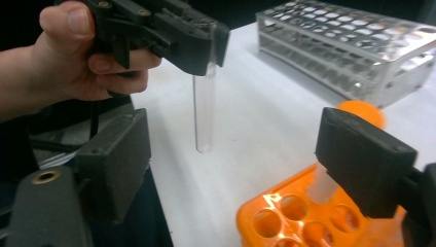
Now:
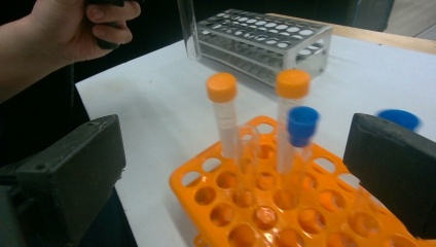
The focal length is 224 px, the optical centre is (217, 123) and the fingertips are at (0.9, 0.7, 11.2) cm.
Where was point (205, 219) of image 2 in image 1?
out of view
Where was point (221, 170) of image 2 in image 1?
[308, 219]
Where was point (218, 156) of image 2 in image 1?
[303, 197]
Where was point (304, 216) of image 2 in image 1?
out of view
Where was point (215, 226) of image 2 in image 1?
out of view
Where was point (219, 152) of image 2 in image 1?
[304, 192]
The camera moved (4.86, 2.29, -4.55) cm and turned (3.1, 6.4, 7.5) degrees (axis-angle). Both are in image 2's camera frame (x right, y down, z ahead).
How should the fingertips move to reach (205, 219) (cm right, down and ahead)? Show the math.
Same point in image 1: out of view, so can't triangulate
Estimated depth ≈ 16.4 cm
Right of the camera = (x − centre x) × depth ÷ focal length = (205 − 217) × 16.4 ÷ 224 = -0.9 cm
Down from the camera = (y − centre y) × depth ÷ focal length = (219 − 123) × 16.4 ÷ 224 = 7.0 cm
From the fingertips = (right, down, depth) − fingertips = (-0.9, 7.0, 16.4) − (0.9, 0.7, 11.2) = (-1.8, 6.3, 5.2) cm
Between the fingers? no
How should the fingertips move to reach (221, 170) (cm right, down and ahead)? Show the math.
Same point in image 1: (308, 219)
Lens distortion: small
Corrected for the turn = (308, 219) rotated by (-3.1, -6.4, -7.5) degrees = (294, 218)
Parallax in x = 294 − 221 = 73 px
Pixels from centre = 294 − 217 = 77 px
Depth = (focal length × move right − pixels from centre × move ahead) ÷ parallax = (224 × 4.86 − 77 × (-4.55)) ÷ 73 = (1088.64 − (-350.35)) ÷ 73 = 1438.99 ÷ 73 = 19.7 cm
Right of the camera = (x − centre x) × depth ÷ focal length = (221 − 217) × 19.7 ÷ 224 = 0.4 cm
Down from the camera = (y − centre y) × depth ÷ focal length = (170 − 123) × 19.7 ÷ 224 = 4.1 cm
From the fingertips = (right, down, depth) − fingertips = (0.4, 4.1, 19.7) − (0.9, 0.7, 11.2) = (-0.5, 3.4, 8.5) cm
Between the fingers? no
